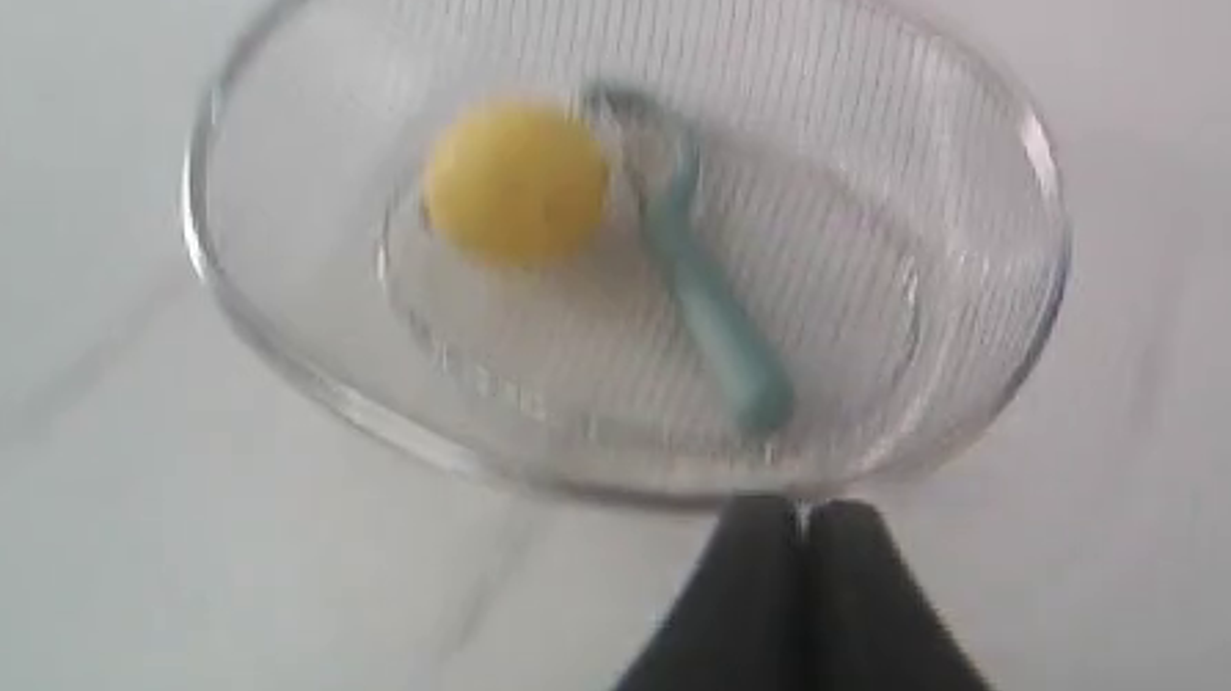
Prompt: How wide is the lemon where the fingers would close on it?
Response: Around 6 cm

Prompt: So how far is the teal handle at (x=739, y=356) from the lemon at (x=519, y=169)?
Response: Around 10 cm

